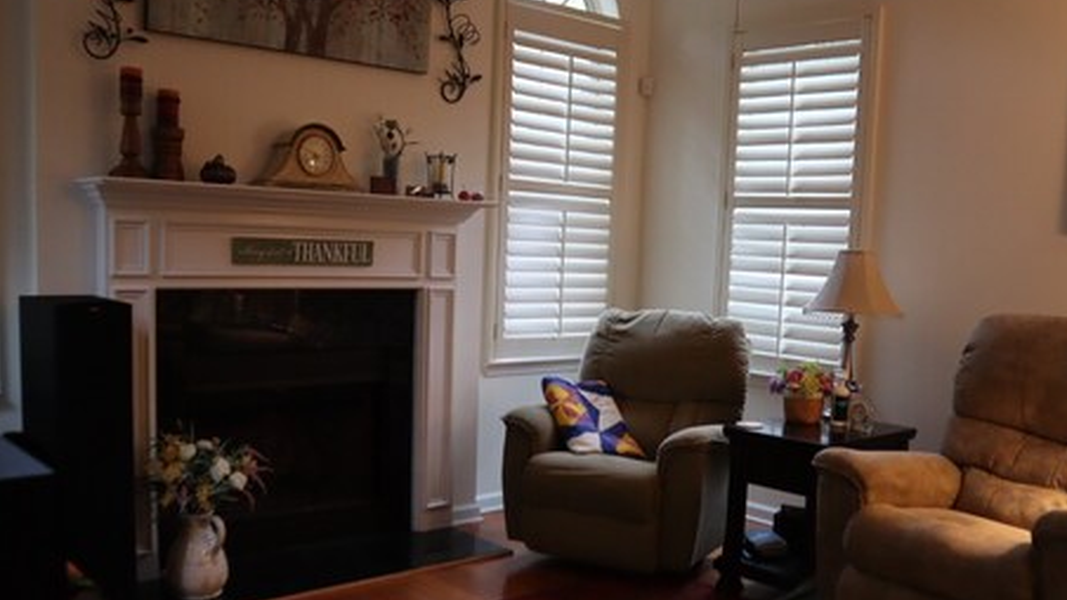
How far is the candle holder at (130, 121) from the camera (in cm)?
350.6
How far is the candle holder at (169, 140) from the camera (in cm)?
358.0
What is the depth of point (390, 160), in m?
4.191
